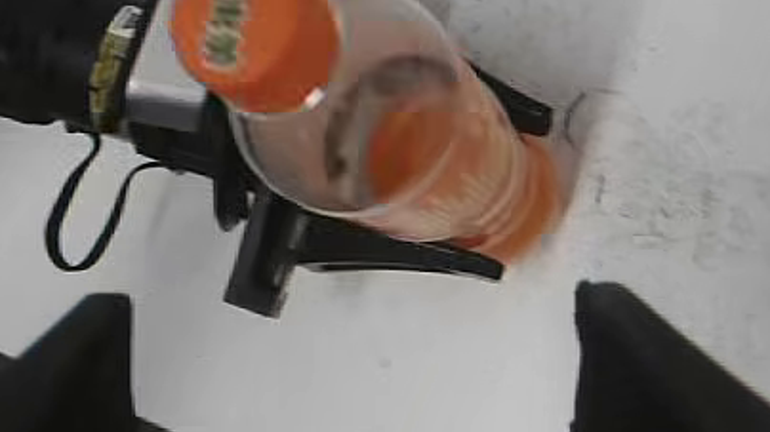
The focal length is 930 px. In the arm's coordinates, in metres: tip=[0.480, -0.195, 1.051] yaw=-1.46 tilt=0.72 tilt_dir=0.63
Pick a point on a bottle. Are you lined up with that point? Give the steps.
Bottle: pixel (425, 151)
Spot straight below the gripper: (615, 346)
Offset right in the picture ≈ -0.019 m
Offset up in the picture ≈ 0.046 m
Picture right, in the arm's axes = (cos(yaw), sin(yaw)) = (cos(-1.46), sin(-1.46)) = (0.111, -0.994)
Picture up, in the arm's axes = (-sin(yaw), cos(yaw)) = (0.994, 0.111)
Move = offset right × picture right + offset up × picture up = -0.019 × (0.111, -0.994) + 0.046 × (0.994, 0.111) = (0.044, 0.024) m
Target = tip + move = (0.480, -0.195) + (0.044, 0.024) = (0.524, -0.171) m
Length of the move = √(0.044² + 0.024²) = 0.050 m
Lined up (within 0.02 m)? 0.050 ≥ 0.02, so no
